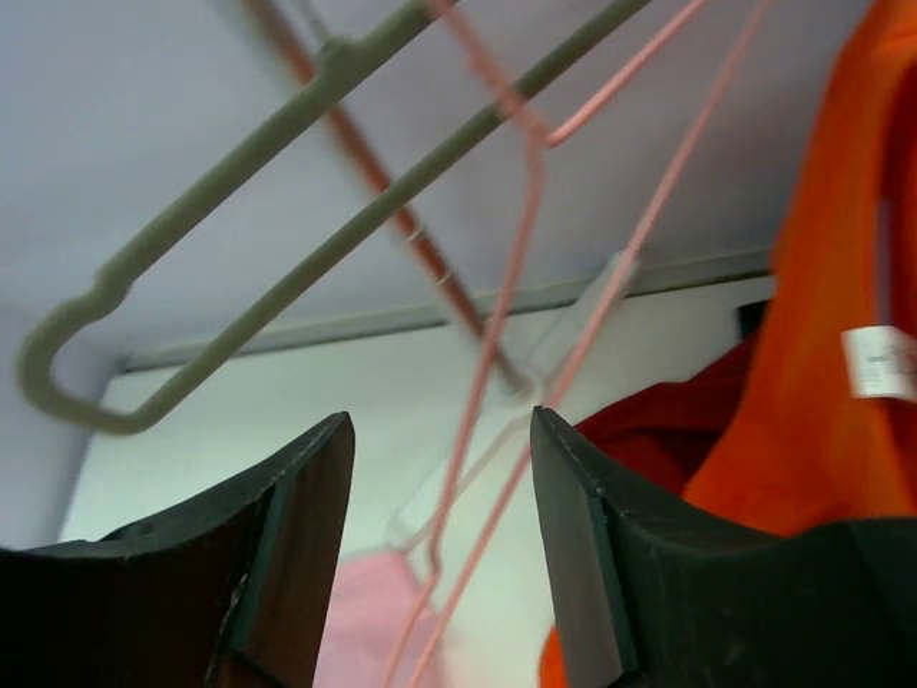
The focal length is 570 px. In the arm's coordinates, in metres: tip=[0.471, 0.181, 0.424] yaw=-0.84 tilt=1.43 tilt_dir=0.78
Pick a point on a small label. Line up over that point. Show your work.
Small label: at (880, 350)
Where the gripper would land: (623, 601)
Gap right in the picture ≈ 0.126 m
Gap up in the picture ≈ 0.031 m
Picture right, in the arm's axes = (cos(yaw), sin(yaw)) = (cos(-0.84), sin(-0.84)) = (0.667, -0.745)
Picture up, in the arm's axes = (-sin(yaw), cos(yaw)) = (0.745, 0.667)
Move = gap right * picture right + gap up * picture up = 0.126 * (0.667, -0.745) + 0.031 * (0.745, 0.667) = (0.107, -0.073) m
Target = tip + move = (0.471, 0.181) + (0.107, -0.073) = (0.578, 0.108) m
Length of the move = sqrt(0.107^2 + (-0.073)^2) = 0.130 m
Lined up before the move (within 0.02 m)? 0.130 >= 0.02, so no
